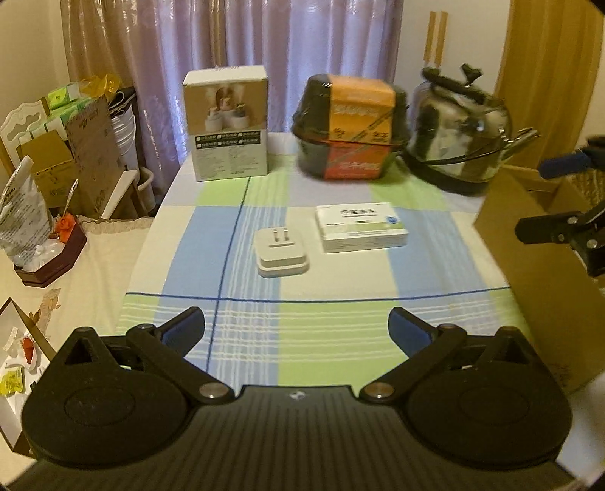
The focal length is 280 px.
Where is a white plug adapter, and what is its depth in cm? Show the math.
Pixel: (278, 246)
Edges: (277, 227), (284, 275)
Size in the image = sqrt((284 - 277)**2 + (275 - 227)**2) = 49 px
Physical size ~ 6.2 cm
Depth = focal length * physical size / size in the image = 280 * 6.2 / 49 = 35.4 cm
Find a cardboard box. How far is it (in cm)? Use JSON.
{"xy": [93, 162], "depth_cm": 84.4}
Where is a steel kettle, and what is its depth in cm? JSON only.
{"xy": [463, 137], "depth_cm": 43.2}
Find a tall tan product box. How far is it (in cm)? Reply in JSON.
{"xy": [225, 99], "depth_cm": 38.4}
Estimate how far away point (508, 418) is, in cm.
3.9
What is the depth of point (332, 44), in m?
1.129
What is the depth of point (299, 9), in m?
1.014
